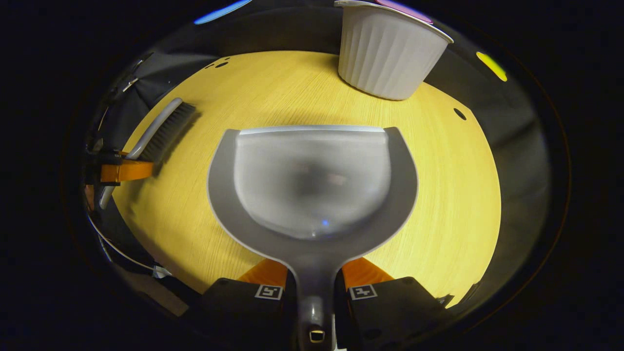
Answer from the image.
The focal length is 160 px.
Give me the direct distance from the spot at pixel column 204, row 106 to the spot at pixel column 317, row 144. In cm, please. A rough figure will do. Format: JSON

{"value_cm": 26}

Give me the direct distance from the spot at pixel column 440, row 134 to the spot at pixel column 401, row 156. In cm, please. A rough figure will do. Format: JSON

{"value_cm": 17}

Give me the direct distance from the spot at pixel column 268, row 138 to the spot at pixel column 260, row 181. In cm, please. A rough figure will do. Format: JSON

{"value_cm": 6}

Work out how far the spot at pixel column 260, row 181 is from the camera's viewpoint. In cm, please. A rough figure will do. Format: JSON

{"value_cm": 16}

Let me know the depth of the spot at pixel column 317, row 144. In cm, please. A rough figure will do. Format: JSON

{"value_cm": 17}

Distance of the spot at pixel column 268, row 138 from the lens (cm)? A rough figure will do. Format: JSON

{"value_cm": 17}

